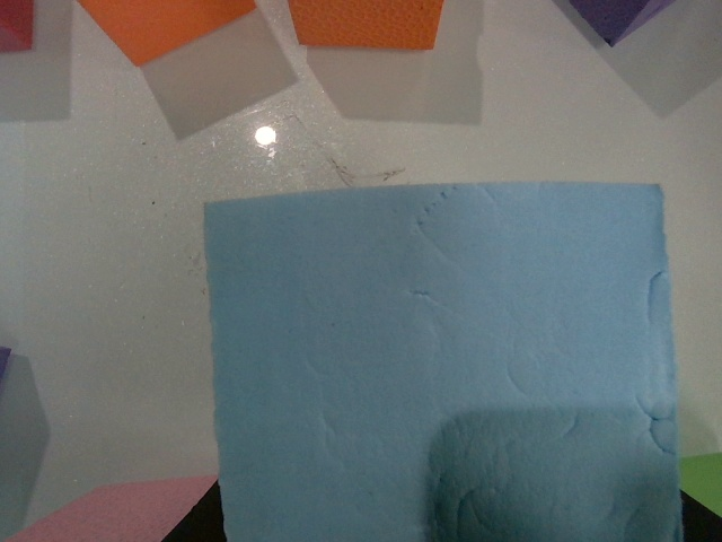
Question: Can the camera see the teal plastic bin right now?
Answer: No.

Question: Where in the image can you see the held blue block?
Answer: (x=440, y=361)

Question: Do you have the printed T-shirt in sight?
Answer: No.

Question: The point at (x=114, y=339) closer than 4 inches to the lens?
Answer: No.

